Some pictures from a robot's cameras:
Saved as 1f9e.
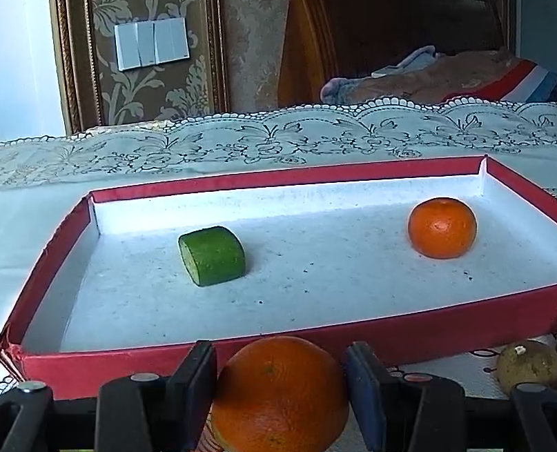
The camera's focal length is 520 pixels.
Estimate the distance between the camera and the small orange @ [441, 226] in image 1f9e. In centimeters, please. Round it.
31 cm
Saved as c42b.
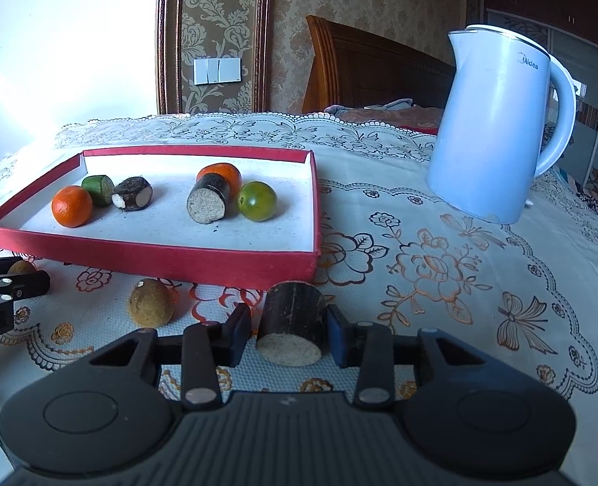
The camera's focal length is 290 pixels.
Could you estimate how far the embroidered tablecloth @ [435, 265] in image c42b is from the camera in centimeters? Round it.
23 cm
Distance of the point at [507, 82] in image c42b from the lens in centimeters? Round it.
23 cm
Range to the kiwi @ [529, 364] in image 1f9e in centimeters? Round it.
20 cm
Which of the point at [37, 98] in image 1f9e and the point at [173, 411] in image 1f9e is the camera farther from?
The point at [37, 98] in image 1f9e
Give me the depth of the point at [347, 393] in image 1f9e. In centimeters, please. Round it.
14 cm
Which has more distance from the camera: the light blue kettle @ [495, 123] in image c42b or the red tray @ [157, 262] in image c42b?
The light blue kettle
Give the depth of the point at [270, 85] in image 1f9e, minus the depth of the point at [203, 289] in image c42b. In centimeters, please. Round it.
119 cm
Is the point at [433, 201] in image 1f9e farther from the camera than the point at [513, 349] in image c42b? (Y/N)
Y
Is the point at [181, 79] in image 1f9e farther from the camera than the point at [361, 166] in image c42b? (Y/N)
Y
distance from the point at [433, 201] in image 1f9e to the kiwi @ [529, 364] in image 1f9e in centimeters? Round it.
14 cm
